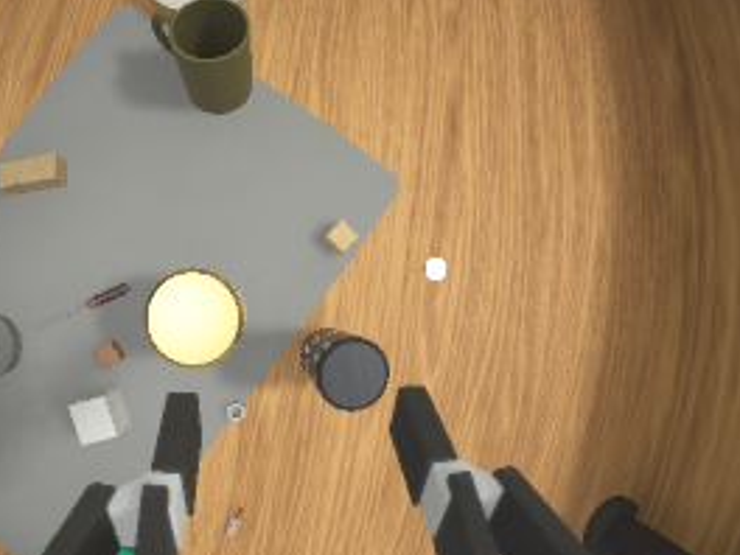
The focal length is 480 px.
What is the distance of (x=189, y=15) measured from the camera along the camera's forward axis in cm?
34.7

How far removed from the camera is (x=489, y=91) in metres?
0.52

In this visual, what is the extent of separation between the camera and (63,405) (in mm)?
389

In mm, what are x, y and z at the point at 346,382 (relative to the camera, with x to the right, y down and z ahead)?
(-15, 72, 324)

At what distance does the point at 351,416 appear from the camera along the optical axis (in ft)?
1.50

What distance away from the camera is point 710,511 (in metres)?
0.41

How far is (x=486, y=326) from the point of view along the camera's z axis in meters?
0.50

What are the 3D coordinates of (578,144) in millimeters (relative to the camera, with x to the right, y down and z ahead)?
(262, -160, 542)

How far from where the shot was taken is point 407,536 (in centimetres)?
46.7

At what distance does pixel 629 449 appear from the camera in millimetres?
542
